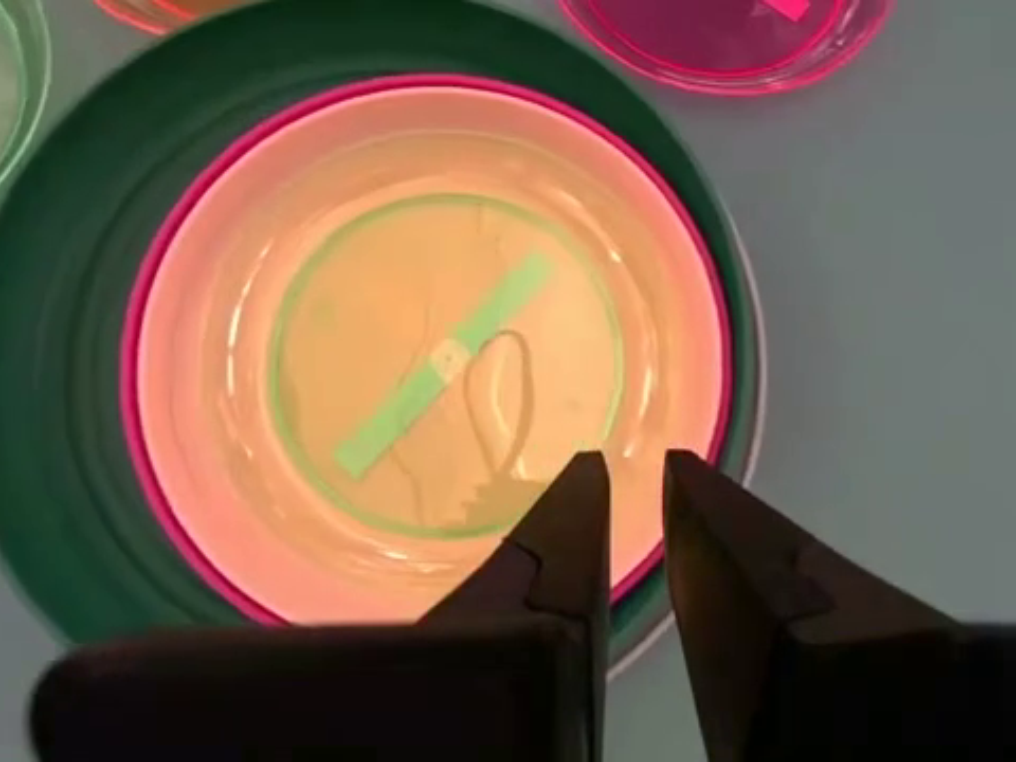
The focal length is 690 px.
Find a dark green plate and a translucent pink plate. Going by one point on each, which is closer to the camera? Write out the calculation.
Dark green plate: pixel (109, 583), depth ≈ 22.1 cm
Translucent pink plate: pixel (428, 318), depth ≈ 24.5 cm
Compare the depths: 22.1 < 24.5
Closer to the camera: dark green plate
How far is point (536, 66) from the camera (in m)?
0.256
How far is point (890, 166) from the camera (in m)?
0.289
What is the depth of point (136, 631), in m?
0.218
